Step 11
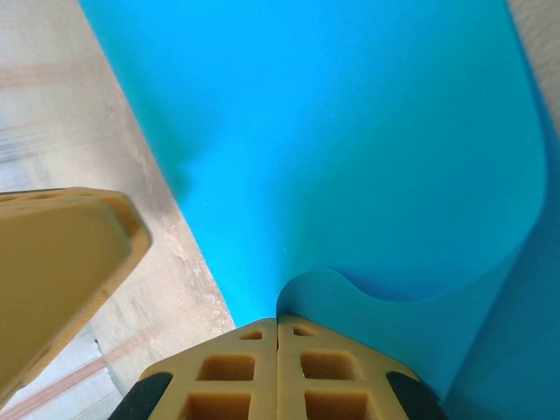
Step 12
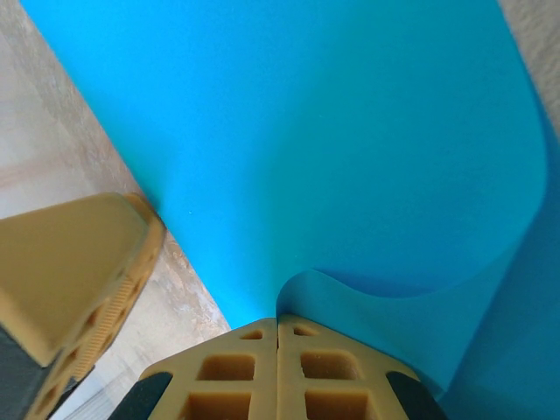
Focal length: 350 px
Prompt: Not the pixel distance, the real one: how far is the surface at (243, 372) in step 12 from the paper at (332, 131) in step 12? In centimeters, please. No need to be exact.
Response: 5 centimeters.

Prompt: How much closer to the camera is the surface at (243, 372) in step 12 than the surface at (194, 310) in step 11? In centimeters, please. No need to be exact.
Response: 7 centimeters.

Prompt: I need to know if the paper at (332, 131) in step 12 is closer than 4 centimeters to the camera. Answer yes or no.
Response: No.

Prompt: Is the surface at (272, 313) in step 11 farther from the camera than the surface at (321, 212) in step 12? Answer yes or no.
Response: Yes.

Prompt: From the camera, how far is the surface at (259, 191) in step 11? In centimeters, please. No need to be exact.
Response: 8 centimeters.

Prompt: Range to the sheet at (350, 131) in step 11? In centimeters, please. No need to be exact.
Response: 6 centimeters.

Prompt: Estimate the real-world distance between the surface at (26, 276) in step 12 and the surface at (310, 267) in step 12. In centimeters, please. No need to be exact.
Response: 6 centimeters.

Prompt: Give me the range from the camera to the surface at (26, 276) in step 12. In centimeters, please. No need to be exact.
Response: 8 centimeters.

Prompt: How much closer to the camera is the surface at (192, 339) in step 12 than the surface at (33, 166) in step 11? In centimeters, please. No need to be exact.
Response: 24 centimeters.

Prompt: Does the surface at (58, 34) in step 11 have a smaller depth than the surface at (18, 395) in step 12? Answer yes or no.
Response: No.

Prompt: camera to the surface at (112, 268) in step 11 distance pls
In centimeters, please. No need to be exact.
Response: 7 centimeters.

